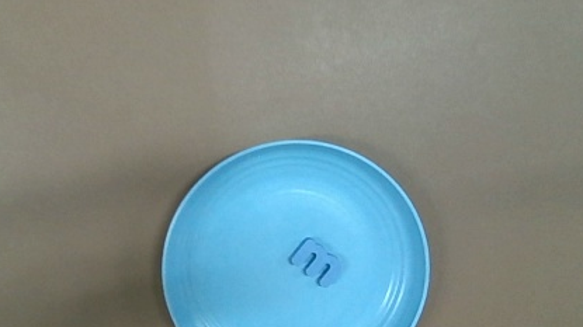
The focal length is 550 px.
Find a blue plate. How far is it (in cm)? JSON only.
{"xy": [297, 258], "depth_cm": 41.6}
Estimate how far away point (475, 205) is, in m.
0.42
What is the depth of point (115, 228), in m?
0.43
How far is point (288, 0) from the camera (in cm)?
40.3
